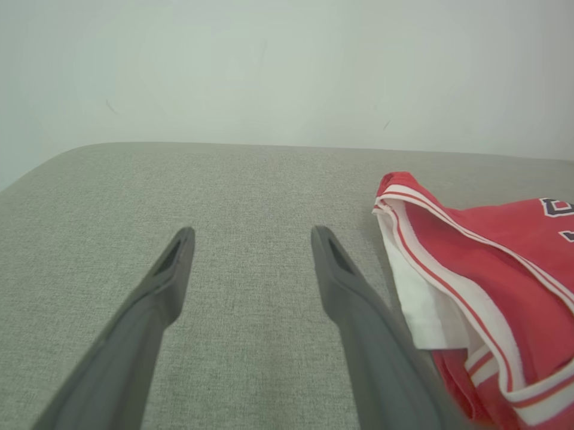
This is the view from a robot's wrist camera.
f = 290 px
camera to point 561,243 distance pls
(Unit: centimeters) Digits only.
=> 24.1
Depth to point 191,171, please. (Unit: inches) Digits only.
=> 14.3
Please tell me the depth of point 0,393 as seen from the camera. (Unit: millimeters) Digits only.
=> 139
